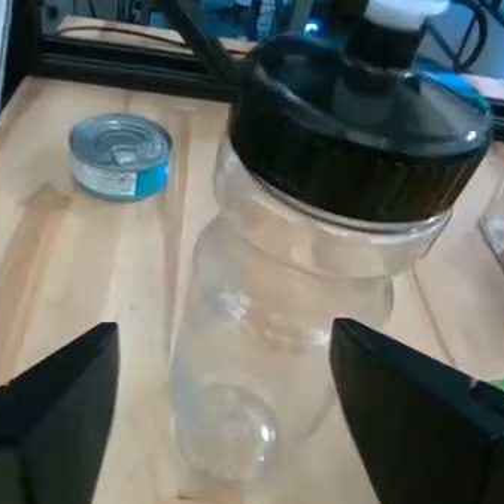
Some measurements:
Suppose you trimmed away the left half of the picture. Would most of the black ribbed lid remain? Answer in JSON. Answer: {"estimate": "yes"}
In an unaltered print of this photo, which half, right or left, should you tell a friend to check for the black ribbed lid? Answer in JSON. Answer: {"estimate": "right"}
